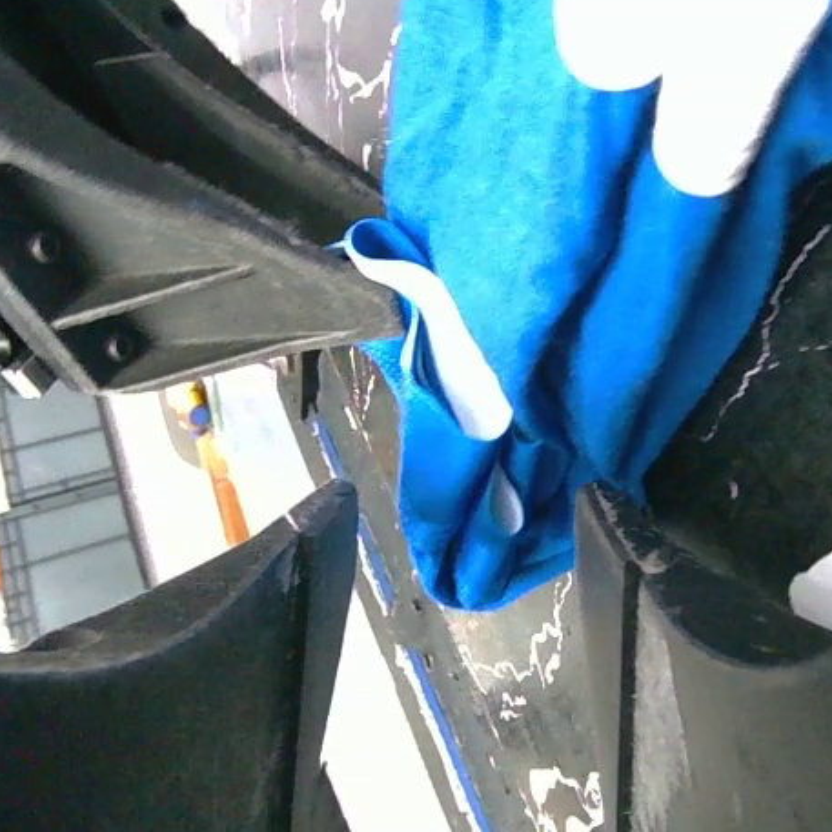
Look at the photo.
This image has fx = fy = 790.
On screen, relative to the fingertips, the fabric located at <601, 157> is higher.
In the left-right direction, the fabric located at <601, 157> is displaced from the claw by 2.1 centimetres to the right.
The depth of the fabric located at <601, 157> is 10.2 centimetres.
